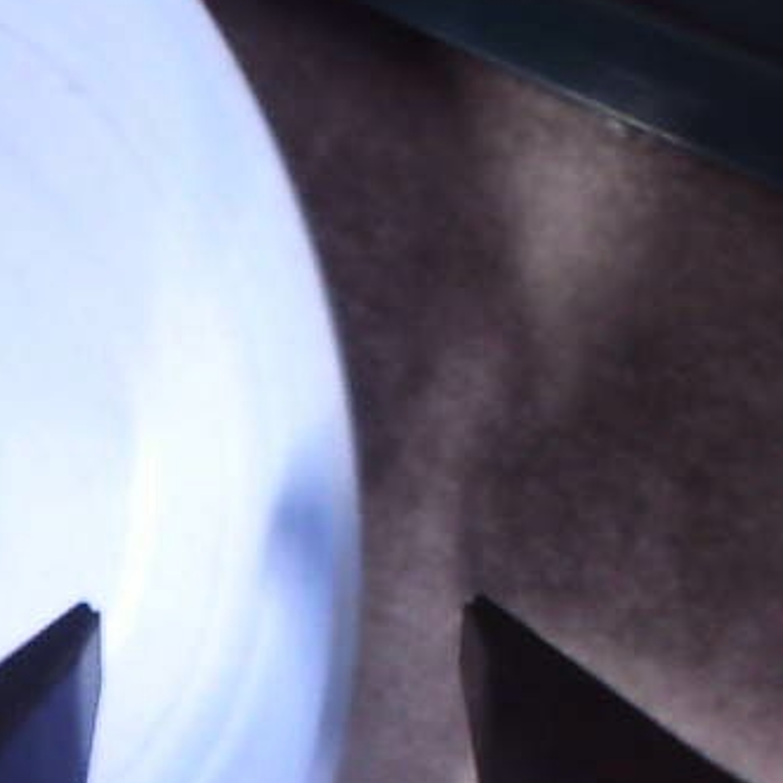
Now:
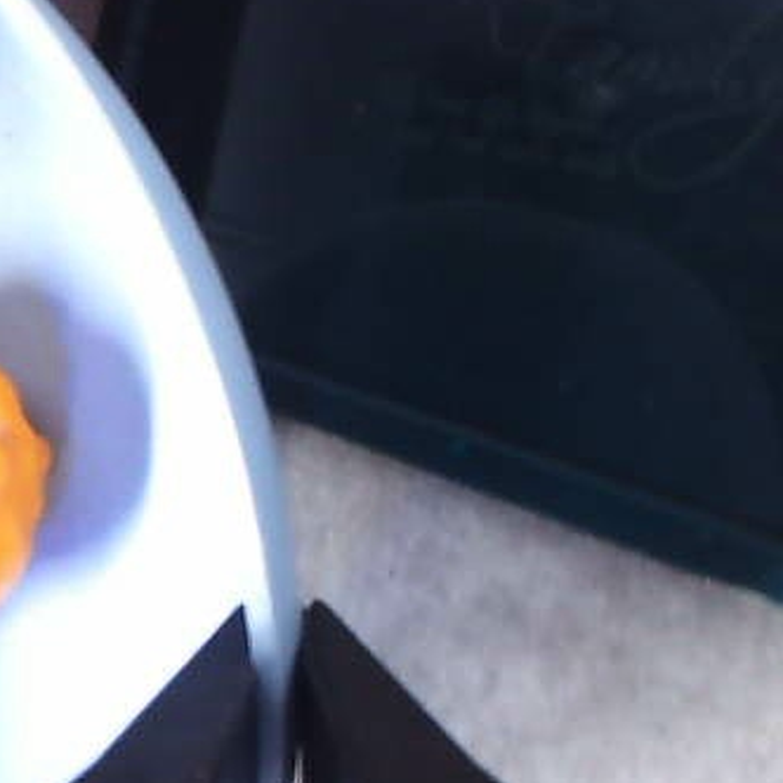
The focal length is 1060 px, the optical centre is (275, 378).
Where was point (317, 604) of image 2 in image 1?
on the gripper
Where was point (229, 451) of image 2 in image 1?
moved
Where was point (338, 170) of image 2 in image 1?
out of view
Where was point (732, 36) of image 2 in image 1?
out of view
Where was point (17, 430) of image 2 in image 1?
out of view
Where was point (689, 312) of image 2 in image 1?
out of view
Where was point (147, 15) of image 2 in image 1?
out of view
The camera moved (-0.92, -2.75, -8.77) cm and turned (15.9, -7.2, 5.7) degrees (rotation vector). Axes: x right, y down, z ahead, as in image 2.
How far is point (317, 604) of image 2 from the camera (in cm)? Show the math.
Match in image 1: it moves with the camera, so can't triangulate
Estimated depth: about 11.9 cm
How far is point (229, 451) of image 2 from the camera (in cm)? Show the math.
Match in image 1: it moved, so can't triangulate
Estimated depth: about 9.5 cm
